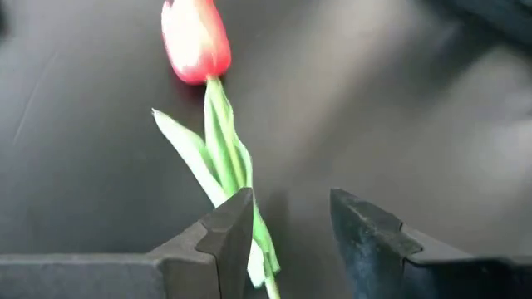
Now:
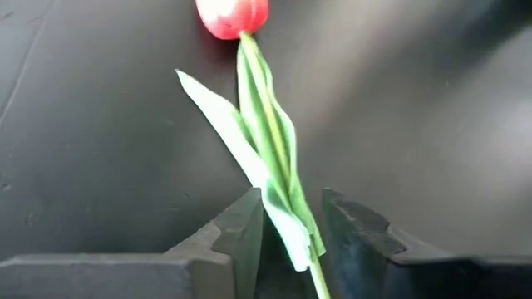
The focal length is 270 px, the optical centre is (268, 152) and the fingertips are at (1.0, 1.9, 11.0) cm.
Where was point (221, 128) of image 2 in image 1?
[190, 161]
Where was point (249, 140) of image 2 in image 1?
[212, 171]
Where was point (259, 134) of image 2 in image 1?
[221, 165]
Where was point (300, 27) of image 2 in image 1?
[267, 68]
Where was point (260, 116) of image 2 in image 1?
[223, 148]
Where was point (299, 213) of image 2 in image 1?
[256, 234]
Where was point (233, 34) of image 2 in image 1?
[199, 77]
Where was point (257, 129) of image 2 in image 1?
[219, 161]
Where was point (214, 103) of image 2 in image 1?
[186, 141]
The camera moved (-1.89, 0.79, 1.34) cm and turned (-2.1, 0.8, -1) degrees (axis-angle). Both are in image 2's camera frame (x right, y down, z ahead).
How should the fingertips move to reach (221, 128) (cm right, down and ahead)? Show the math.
In image 1: (190, 161)
Lens distortion: small
With the camera's turn undone = (190, 161) rotated by (2.1, -0.8, 1) degrees = (186, 150)
Parallax in x = 186 − 221 = -35 px
Pixels from centre = 186 − 268 = -82 px
Depth = (focal length × move right − pixels from centre × move ahead) ÷ parallax = (270 × (-1.89) − (-82) × 1.34) ÷ (-35) = (-510.3 − (-109.88)) ÷ (-35) = -400.42 ÷ (-35) = 11.4 cm
Right of the camera = (x − centre x) × depth ÷ focal length = (221 − 268) × 11.4 ÷ 270 = -2.0 cm
Down from the camera = (y − centre y) × depth ÷ focal length = (128 − 152) × 11.4 ÷ 270 = -1.0 cm
Offset = (right, down, depth) − fingertips = (-2.0, -1.0, 11.4) − (1.0, 1.9, 11.0) = (-3.0, -2.9, 0.4) cm
If I closed now, would that point be between the fingertips? no
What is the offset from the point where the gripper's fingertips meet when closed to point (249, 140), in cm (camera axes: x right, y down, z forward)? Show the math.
In image 1: (212, 171)
Lens distortion: small
With the camera's turn undone = (212, 171) rotated by (2.1, -0.8, 1) degrees = (208, 160)
Parallax in x = 208 − 249 = -41 px
Pixels from centre = 208 − 268 = -60 px
Depth = (focal length × move right − pixels from centre × move ahead) ÷ parallax = (270 × (-1.89) − (-60) × 1.34) ÷ (-41) = (-510.3 − (-80.4)) ÷ (-41) = -429.9 ÷ (-41) = 10.5 cm
Right of the camera = (x − centre x) × depth ÷ focal length = (249 − 268) × 10.5 ÷ 270 = -0.7 cm
Down from the camera = (y − centre y) × depth ÷ focal length = (140 − 152) × 10.5 ÷ 270 = -0.5 cm
Offset = (right, down, depth) − fingertips = (-0.7, -0.5, 10.5) − (1.0, 1.9, 11.0) = (-1.7, -2.4, -0.5) cm
If I closed now, would that point be between the fingertips? no
